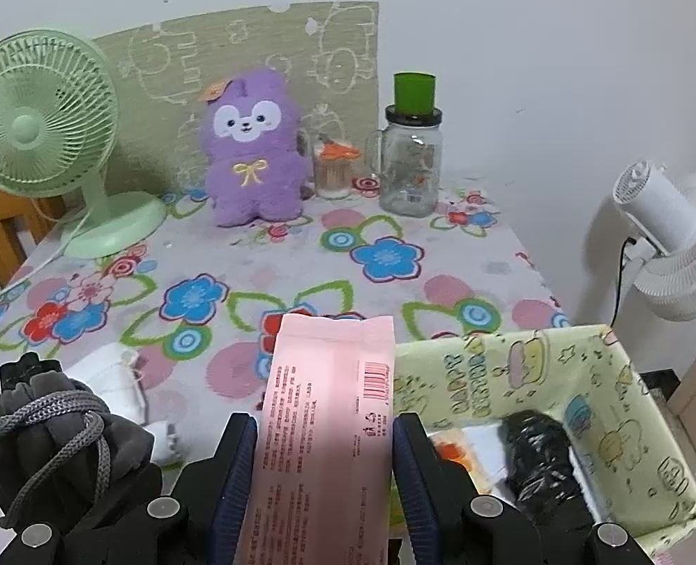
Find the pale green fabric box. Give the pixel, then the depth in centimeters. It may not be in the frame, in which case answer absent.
column 641, row 398, 20.9 centimetres
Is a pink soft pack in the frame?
Yep
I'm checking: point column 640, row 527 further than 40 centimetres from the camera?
Nope
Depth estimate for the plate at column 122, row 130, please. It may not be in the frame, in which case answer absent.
absent
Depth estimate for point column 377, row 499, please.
Roughly 10.5 centimetres
